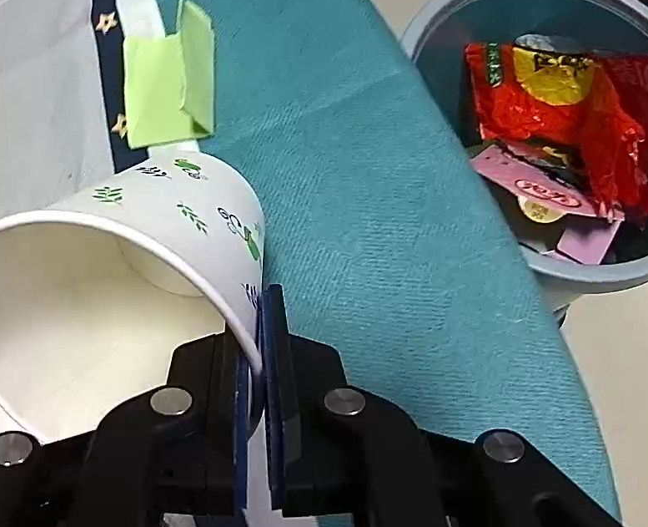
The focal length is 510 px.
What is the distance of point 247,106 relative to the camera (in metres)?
0.246

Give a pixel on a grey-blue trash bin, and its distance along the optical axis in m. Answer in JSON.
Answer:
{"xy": [625, 279], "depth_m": 0.248}

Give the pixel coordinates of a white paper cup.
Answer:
(123,252)

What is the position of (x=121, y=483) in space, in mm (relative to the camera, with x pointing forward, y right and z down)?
(65, -27, 33)

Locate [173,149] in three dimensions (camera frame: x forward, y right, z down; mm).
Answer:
(245, -75, -57)

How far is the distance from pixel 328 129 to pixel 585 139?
20.3cm

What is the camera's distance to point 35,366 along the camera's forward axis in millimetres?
132

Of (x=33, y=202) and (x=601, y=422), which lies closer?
(x=33, y=202)

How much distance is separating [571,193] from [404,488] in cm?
30.2

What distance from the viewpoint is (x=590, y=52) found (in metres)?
0.310

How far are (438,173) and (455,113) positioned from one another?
0.204m

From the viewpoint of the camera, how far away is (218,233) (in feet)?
0.409

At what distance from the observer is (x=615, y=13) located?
312 millimetres

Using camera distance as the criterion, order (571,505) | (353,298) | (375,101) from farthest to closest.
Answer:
(375,101) > (353,298) > (571,505)

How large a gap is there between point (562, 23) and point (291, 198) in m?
0.284

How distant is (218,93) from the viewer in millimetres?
251

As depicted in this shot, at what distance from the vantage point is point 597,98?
298mm

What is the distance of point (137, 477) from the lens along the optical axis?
0.067 meters

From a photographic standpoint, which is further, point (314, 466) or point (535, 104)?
point (535, 104)
